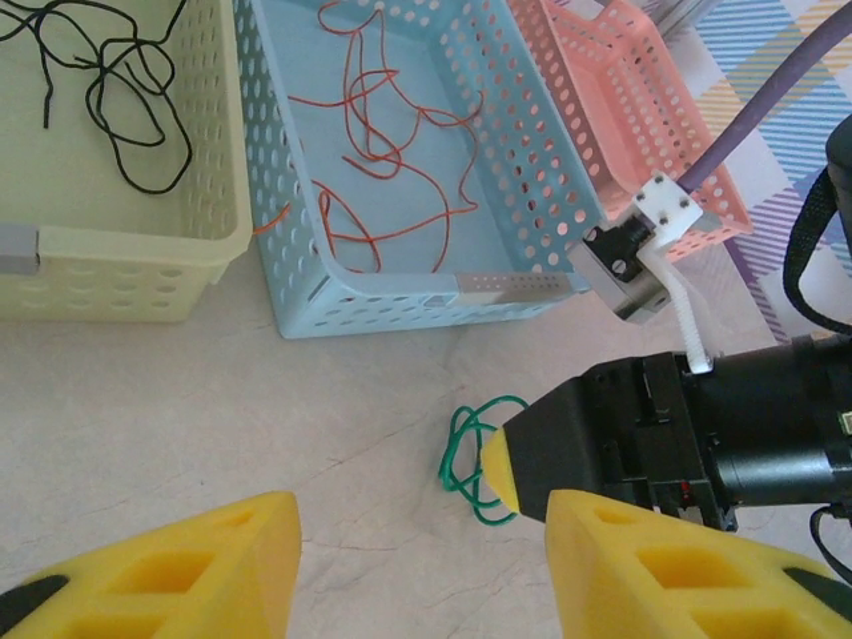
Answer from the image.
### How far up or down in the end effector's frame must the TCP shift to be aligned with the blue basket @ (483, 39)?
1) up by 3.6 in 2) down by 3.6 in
1) up by 3.6 in

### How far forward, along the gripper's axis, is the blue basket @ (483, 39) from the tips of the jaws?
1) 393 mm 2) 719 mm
1) 393 mm

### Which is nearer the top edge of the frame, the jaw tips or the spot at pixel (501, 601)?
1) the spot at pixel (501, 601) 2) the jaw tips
2) the jaw tips

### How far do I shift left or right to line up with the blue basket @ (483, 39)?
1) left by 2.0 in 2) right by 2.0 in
2) right by 2.0 in

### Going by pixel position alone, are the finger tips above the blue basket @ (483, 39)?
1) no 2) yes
1) no

